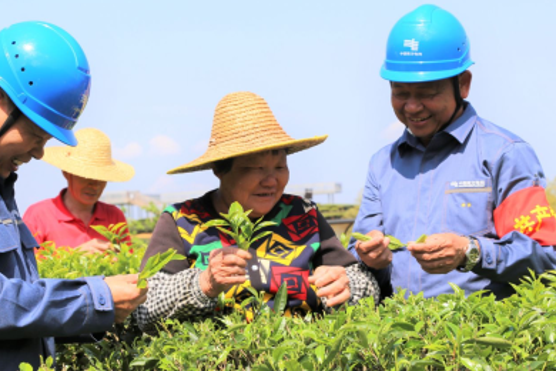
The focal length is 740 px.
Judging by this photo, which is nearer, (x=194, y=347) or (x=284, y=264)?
(x=194, y=347)

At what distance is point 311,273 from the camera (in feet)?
11.7

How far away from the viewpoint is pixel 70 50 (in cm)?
278

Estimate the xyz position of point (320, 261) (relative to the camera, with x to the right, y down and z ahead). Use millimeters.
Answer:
(203, 371, 3645)

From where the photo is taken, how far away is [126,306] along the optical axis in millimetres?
2685

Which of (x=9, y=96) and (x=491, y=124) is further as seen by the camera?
(x=491, y=124)

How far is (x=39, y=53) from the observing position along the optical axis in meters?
2.70

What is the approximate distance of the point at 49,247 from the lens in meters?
5.20

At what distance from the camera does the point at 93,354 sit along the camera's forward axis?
10.6 feet

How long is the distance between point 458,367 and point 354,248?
163 cm

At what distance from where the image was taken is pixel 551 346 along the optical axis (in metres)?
2.47

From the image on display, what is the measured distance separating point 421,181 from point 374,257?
1.95 ft

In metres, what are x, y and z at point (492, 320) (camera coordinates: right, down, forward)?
(0.76, 0.48, 2.69)

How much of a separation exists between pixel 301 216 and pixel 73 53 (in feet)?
4.65

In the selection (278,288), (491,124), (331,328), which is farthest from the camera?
(491,124)

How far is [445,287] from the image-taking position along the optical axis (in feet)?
12.2

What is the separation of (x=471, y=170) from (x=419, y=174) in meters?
0.28

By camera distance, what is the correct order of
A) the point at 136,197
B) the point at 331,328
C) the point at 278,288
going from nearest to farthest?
the point at 331,328
the point at 278,288
the point at 136,197

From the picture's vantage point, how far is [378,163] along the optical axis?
165 inches

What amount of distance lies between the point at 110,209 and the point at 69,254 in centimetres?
229

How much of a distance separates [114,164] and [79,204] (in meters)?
0.71

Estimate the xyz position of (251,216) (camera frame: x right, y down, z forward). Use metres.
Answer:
(-0.13, 0.15, 3.57)

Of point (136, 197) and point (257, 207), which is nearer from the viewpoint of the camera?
point (257, 207)
